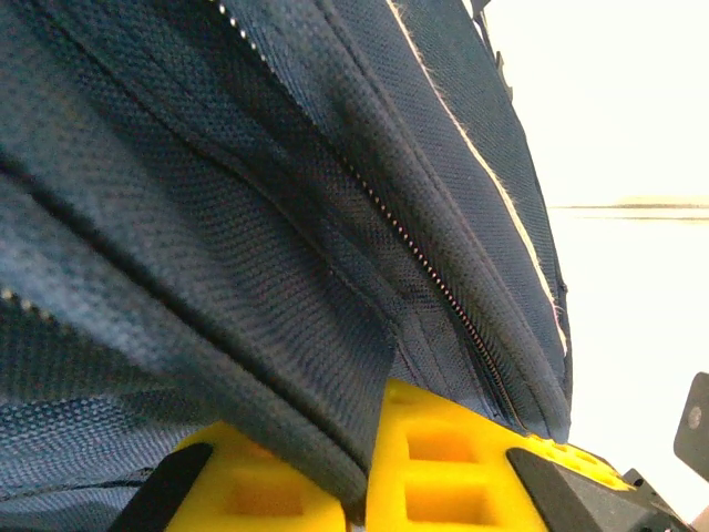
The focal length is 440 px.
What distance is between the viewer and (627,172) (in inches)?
26.10

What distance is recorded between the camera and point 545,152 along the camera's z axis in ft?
2.245

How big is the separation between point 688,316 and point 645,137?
0.870 feet

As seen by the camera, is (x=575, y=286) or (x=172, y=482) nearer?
(x=172, y=482)

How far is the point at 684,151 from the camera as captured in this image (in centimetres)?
58.9

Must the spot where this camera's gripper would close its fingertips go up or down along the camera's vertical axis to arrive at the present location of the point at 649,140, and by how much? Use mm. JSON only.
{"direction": "up", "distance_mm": 200}

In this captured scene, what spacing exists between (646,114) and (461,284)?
62.8cm

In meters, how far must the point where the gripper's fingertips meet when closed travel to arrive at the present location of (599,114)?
0.628

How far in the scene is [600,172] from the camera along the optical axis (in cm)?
68.6

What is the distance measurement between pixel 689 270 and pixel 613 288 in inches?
4.10

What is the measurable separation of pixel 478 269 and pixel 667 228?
0.782m

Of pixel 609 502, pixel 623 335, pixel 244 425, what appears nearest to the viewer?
pixel 244 425

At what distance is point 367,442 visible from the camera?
6.3 centimetres

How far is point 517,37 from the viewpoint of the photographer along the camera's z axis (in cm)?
50.8

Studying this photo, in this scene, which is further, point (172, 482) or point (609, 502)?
point (609, 502)

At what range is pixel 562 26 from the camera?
0.478m

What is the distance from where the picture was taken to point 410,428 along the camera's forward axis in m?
0.071

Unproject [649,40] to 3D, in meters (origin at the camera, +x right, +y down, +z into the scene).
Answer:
(0.320, -0.241, 0.462)

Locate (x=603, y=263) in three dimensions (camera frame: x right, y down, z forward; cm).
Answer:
(41.6, -0.1, 71.7)

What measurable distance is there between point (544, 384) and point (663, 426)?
2.132 feet

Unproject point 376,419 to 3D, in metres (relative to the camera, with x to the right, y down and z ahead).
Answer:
(0.004, 0.024, 0.067)

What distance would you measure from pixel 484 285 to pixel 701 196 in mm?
785

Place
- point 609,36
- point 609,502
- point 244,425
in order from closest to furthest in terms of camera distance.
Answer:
point 244,425 < point 609,502 < point 609,36

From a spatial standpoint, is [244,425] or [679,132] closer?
[244,425]

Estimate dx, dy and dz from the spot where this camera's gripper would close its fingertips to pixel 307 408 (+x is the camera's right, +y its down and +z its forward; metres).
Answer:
(-0.007, -0.011, -0.039)

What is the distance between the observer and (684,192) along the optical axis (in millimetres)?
663

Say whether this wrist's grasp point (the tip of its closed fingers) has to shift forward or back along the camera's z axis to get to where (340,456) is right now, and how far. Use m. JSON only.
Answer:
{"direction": "back", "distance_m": 0.039}
